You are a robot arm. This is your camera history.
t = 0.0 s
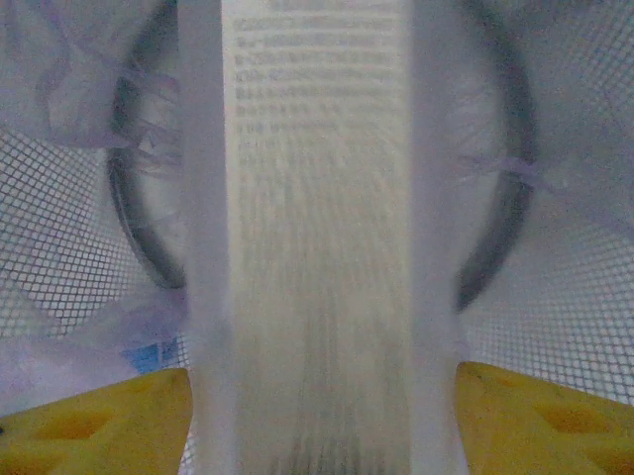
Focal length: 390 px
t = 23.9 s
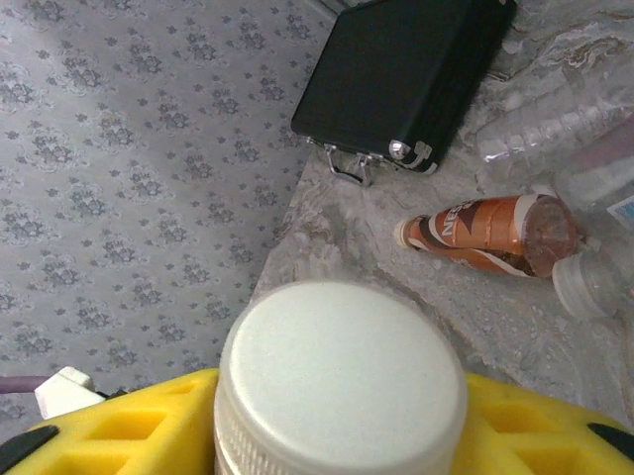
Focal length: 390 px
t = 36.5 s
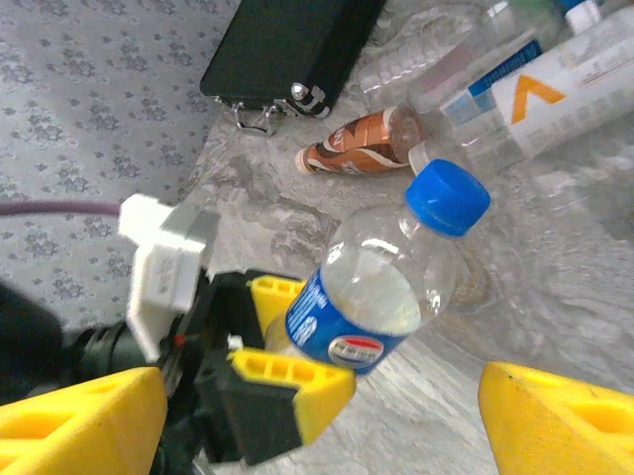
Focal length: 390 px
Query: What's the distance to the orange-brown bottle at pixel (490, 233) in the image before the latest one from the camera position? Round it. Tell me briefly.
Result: Maybe 28 centimetres.
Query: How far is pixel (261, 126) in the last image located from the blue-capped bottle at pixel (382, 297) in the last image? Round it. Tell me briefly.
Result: Straight line: 51 centimetres.
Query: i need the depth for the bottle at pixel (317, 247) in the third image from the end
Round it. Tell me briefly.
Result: Roughly 9 centimetres from the viewpoint.
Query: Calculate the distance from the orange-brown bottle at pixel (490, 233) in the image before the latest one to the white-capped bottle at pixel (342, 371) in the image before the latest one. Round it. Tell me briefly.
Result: Around 25 centimetres, point to point.
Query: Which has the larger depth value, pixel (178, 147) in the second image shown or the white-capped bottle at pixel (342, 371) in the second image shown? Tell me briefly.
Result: Farther: pixel (178, 147) in the second image shown
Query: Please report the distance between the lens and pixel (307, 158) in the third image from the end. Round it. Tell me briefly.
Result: The camera is 9 centimetres from pixel (307, 158) in the third image from the end.
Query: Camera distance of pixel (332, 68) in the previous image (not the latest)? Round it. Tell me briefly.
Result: 56 centimetres or so.
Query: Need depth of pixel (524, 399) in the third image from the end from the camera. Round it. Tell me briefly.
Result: Depth: 7 centimetres.
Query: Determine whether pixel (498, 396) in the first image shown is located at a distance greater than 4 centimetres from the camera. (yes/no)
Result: yes
